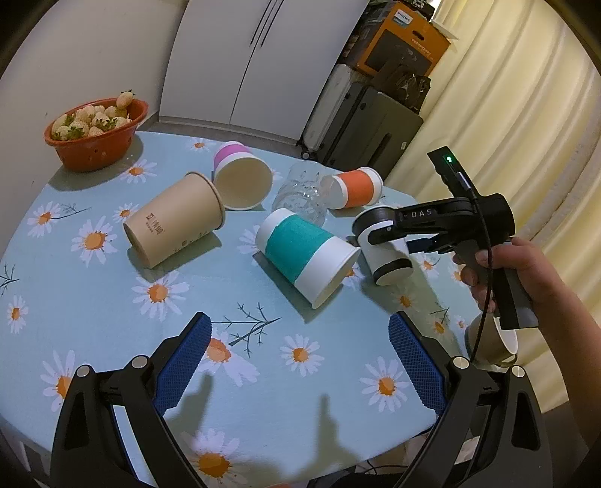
- Could you work out the distance between the point at column 384, row 100 and the point at column 289, row 425?
1) 121.3 cm 2) 194.6 cm
- 1) 121.3 cm
- Could you work out the distance between the point at column 426, row 129 and the point at column 411, row 155?
1) 18.0 cm 2) 8.4 cm 3) 12.3 cm
- 1) 18.0 cm
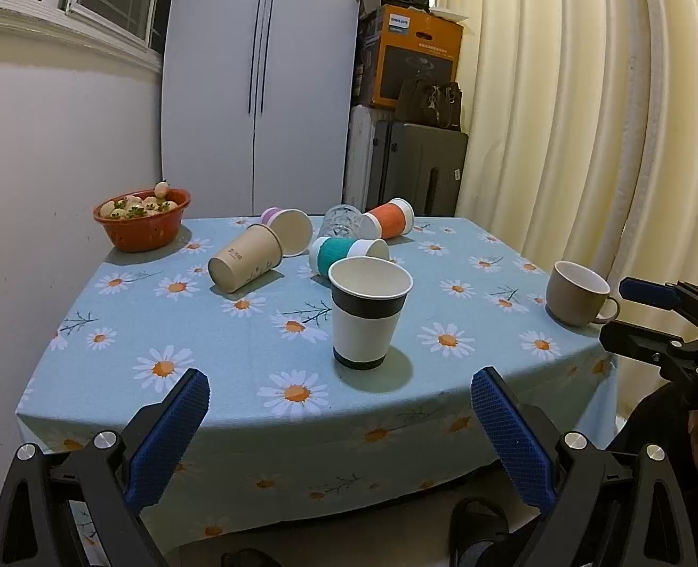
- Could you work out the distance between the point at column 157, row 177 and the point at column 455, row 313?
1) 167.2 cm 2) 85.1 cm
- 1) 167.2 cm
- Could you work out the distance between the point at column 313, row 333 and the point at column 410, row 146?
1) 117.5 cm 2) 58.9 cm 3) 29.5 cm 4) 14.8 cm
- 1) 117.5 cm
